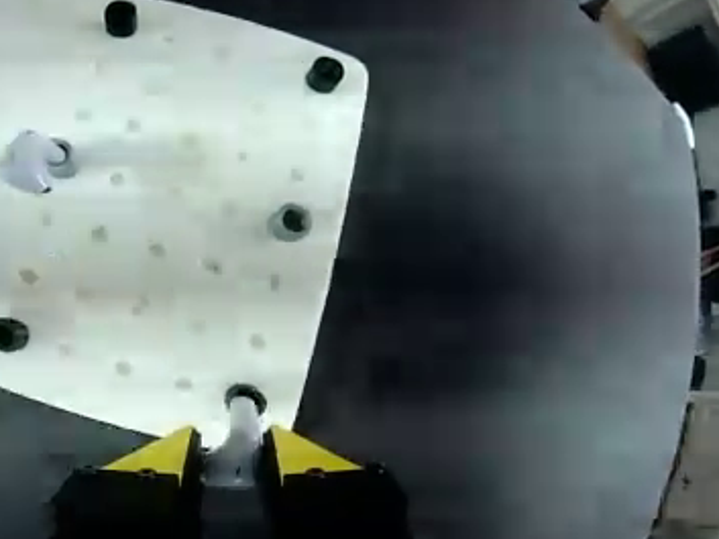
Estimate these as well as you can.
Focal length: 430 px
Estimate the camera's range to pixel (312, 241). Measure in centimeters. 15.0 cm from the camera.
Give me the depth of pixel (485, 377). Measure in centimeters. I'd say 18.6 cm.
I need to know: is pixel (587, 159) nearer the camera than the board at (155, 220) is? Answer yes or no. no
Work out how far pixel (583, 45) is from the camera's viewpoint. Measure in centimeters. Somewhere near 26.8 cm.
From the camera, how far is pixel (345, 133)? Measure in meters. Maybe 0.160 m.
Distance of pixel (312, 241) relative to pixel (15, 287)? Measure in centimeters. I'd say 10.3 cm.
